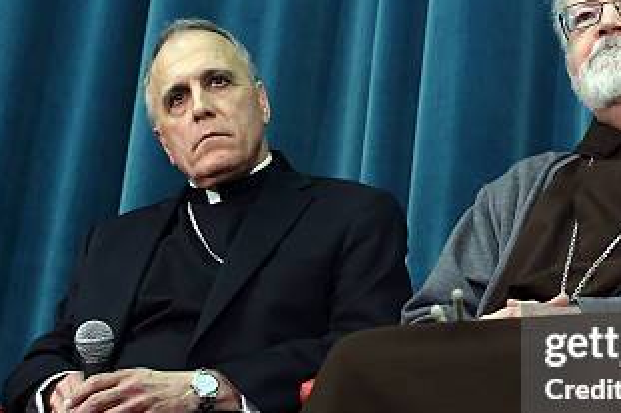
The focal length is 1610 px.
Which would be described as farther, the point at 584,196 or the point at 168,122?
the point at 168,122

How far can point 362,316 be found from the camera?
2.68m

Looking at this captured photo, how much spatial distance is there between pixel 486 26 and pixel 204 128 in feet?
2.12

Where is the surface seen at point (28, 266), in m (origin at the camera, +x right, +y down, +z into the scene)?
(-0.62, 0.13, 3.60)

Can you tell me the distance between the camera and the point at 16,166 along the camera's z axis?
3.68 m

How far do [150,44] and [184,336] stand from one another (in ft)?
3.34

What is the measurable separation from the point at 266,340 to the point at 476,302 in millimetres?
361

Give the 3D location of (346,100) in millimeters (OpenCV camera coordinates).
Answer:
(79, -233, 3544)

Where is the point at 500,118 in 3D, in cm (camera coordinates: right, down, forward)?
(38, -18, 324)

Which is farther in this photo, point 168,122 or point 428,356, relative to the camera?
point 168,122

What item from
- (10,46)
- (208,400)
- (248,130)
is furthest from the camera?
(10,46)

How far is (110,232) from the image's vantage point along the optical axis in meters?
3.10

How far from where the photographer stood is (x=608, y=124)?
2.80 m

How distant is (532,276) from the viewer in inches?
100

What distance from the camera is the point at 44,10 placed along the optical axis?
3812mm

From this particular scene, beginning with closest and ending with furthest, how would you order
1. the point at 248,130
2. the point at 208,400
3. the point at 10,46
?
the point at 208,400
the point at 248,130
the point at 10,46

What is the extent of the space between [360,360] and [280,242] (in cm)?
84

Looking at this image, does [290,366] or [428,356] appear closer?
[428,356]

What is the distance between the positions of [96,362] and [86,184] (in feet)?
3.43

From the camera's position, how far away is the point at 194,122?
3.06 metres

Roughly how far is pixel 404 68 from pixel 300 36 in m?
0.31

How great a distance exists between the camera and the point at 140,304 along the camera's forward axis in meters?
2.87

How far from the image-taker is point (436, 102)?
10.6 feet
